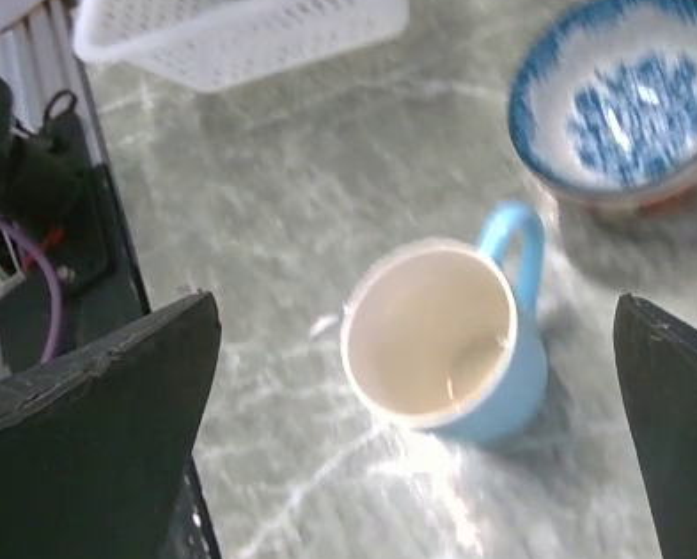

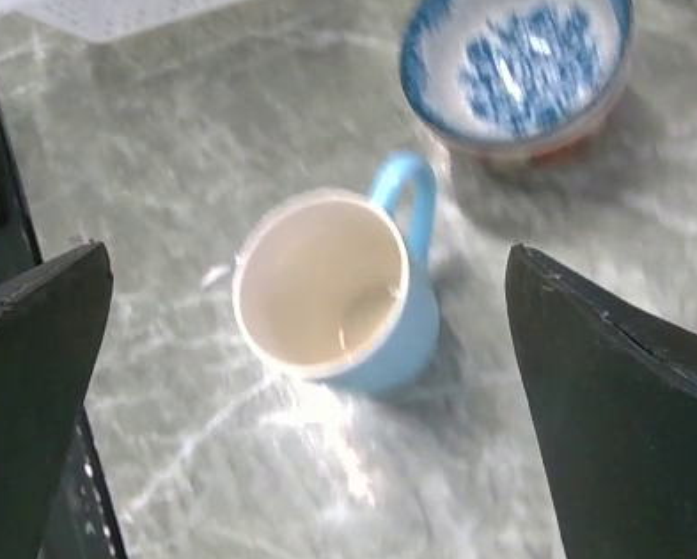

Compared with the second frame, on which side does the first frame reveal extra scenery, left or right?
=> Left.
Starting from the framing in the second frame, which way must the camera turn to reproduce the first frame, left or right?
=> Left.
